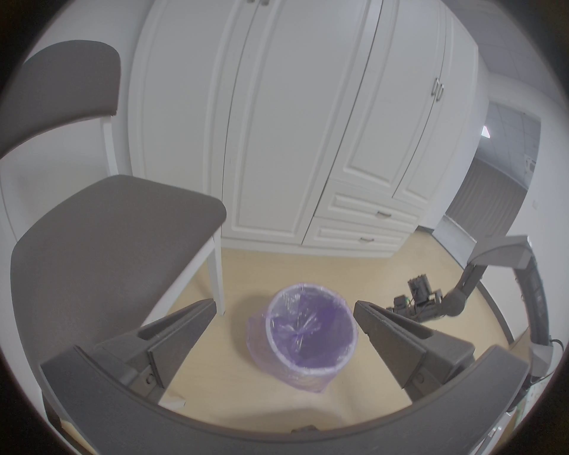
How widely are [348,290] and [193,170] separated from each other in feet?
2.89

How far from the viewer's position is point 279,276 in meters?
0.70

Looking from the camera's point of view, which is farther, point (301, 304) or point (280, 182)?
point (280, 182)

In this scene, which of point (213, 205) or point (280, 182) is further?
point (280, 182)

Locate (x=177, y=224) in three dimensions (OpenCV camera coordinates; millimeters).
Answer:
(-147, -5, 185)

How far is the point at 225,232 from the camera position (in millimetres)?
690

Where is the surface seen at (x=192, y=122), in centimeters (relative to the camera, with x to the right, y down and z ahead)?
(-29.9, -34.9, 39.5)

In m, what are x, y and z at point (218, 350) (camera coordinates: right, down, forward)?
(-0.208, 0.391, 0.387)

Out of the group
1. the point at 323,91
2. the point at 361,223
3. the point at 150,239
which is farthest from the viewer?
the point at 361,223

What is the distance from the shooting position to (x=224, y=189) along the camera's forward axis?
22.08 inches

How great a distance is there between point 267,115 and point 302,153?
0.589 ft

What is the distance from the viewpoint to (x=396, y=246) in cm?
95.7

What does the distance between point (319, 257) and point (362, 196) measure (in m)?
0.42

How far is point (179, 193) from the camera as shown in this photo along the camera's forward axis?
0.25 meters

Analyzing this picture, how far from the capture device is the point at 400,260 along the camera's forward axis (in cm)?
105.5

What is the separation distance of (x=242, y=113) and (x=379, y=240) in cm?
97.4

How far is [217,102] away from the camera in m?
0.37

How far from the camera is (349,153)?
1.751 ft

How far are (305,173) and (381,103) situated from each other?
1.366 ft

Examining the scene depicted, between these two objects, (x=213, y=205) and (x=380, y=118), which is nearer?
(x=213, y=205)

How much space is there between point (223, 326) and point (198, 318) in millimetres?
510

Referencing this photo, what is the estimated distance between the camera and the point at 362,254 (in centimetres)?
94.1

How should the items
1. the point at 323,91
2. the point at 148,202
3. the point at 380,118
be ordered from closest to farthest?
the point at 148,202 → the point at 323,91 → the point at 380,118
